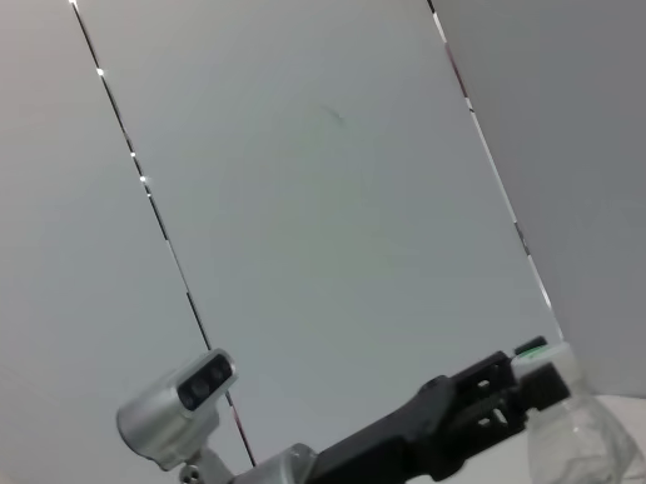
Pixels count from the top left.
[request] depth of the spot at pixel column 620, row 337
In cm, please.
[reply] 85.8 centimeters
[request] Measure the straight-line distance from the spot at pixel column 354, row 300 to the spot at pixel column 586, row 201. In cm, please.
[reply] 28.0 centimeters
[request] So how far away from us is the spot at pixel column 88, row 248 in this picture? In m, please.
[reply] 0.828 meters
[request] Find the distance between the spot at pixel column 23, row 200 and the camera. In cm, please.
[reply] 81.5 centimeters
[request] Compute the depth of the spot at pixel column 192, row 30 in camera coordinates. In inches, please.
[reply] 34.6 inches
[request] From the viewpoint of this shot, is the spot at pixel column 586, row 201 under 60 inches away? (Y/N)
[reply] Y
